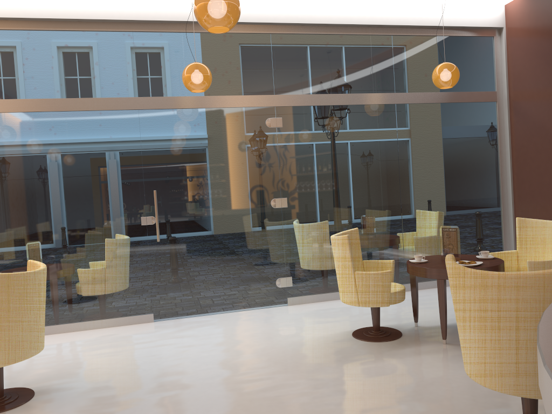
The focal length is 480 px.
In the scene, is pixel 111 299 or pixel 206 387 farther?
pixel 111 299

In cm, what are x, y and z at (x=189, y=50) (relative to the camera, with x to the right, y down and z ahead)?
(-103, -186, 568)

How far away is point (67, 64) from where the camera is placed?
5376mm

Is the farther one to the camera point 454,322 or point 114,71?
point 114,71

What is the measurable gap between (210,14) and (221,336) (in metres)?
3.21

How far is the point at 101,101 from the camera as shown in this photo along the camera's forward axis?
546 centimetres

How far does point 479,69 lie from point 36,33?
561 cm

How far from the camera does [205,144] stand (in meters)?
5.75

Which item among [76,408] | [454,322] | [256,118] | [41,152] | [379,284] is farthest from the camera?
[256,118]

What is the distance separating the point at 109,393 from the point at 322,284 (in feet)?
10.3

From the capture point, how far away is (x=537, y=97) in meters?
6.11

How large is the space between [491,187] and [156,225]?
4.56m

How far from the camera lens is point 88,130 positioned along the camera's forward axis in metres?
5.44

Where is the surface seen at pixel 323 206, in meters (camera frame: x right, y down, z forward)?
(0.60, -0.01, 6.11)

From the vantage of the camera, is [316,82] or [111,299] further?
[316,82]

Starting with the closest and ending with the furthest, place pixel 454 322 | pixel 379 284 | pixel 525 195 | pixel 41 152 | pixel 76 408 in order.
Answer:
pixel 76 408 < pixel 379 284 < pixel 454 322 < pixel 41 152 < pixel 525 195

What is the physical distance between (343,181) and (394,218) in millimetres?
872

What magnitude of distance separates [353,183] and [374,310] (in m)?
2.06

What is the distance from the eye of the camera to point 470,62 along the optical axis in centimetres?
656

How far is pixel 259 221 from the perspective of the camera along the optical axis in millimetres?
5920

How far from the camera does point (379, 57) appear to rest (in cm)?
625

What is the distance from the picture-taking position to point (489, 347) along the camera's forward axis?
2.46 meters

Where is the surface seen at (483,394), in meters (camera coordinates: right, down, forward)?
(1.40, 1.26, 3.22)
